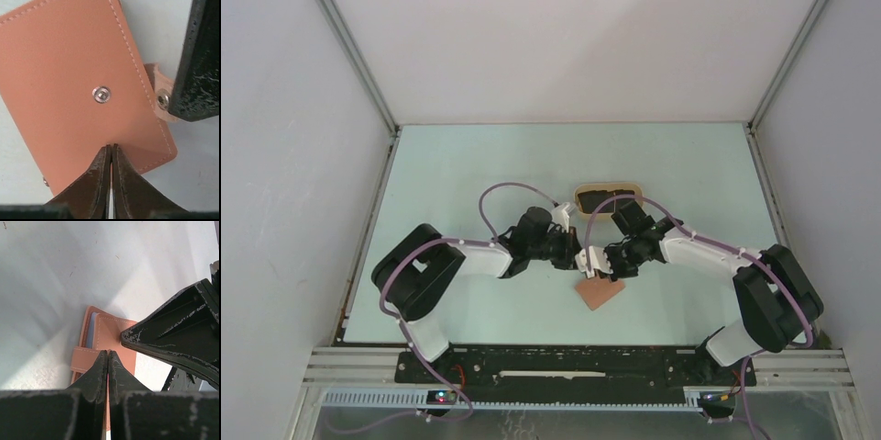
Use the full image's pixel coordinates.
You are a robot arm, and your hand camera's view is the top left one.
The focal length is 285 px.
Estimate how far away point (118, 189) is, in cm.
9.2
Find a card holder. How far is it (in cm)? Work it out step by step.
Pixel: (62, 87)
Endpoints: (14, 120), (141, 61)
Apparent size = sqrt((141 - 14)**2 + (120 - 61)**2) = 140 px
Physical size ~ 6.7 cm
Depth = focal length * physical size / apparent size = 285 * 6.7 / 140 = 13.6 cm
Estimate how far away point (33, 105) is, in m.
0.135
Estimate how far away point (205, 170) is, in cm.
19.4
